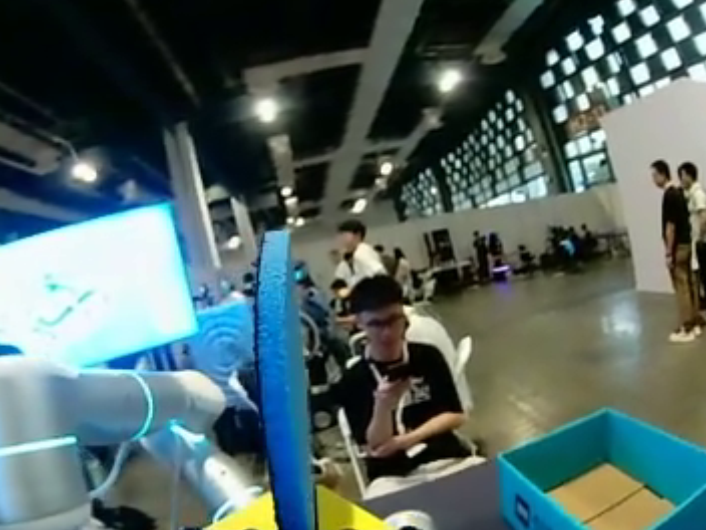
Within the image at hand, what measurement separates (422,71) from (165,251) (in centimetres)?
553.3

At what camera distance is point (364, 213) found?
279.49 inches

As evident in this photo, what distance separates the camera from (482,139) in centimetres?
736.1

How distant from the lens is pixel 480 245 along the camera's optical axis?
7300 mm

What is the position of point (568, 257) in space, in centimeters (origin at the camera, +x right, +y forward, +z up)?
(393.3, 701.2, 25.6)

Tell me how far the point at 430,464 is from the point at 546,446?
73.2cm

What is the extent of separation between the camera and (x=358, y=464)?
1587mm

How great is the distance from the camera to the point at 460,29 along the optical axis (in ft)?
17.533

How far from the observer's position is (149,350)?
5.654 ft

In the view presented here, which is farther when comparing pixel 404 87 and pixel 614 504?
pixel 404 87

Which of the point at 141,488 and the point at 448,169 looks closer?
the point at 141,488

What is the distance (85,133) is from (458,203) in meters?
6.226

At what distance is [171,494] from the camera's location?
2.669m

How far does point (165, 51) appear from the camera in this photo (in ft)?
13.717

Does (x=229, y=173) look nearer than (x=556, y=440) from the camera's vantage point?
No

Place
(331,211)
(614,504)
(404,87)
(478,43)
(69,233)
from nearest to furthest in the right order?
(614,504)
(69,233)
(478,43)
(404,87)
(331,211)

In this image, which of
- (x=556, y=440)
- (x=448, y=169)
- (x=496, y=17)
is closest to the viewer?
(x=556, y=440)

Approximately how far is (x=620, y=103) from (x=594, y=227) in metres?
2.310

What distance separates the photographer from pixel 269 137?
21.624 ft

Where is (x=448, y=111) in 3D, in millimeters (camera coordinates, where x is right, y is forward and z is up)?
(1762, 7235, 2821)

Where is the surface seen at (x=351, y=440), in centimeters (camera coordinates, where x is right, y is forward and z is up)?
(0.6, 161.4, -71.0)

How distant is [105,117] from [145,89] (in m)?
0.655

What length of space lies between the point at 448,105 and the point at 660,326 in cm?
502.4
